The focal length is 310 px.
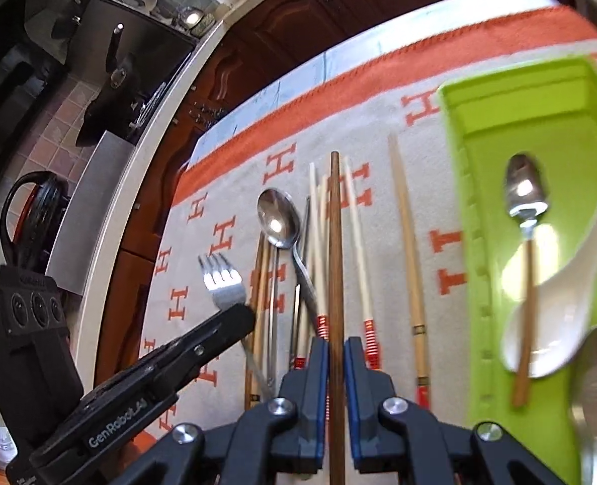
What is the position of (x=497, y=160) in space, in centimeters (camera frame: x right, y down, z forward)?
(13.2, -5.9, 17.1)

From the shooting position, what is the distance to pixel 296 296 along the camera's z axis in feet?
0.797

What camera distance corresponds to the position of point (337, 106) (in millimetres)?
317

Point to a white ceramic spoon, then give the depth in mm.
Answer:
(570, 281), 107 mm

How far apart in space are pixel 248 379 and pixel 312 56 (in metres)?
1.039

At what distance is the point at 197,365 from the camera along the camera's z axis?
0.460ft

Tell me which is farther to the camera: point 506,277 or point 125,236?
point 125,236

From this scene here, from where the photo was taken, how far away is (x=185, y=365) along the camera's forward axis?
13.1cm

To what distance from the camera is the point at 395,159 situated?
9.22 inches

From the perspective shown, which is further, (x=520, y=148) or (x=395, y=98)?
(x=395, y=98)

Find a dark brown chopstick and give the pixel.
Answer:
(336, 246)

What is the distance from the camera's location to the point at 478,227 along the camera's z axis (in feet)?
0.460

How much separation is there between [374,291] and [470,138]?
0.133m

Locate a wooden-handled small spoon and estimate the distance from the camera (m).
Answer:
(527,201), 0.137 m

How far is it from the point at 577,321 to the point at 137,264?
642 mm

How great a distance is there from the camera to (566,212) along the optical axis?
0.129 metres

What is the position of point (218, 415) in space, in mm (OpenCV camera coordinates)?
(-83, 164, 257)

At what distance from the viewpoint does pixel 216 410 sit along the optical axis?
10.30 inches

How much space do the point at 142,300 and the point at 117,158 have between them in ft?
1.029

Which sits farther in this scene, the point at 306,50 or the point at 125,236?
the point at 306,50

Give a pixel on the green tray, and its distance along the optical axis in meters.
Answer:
(485, 93), 0.161 meters
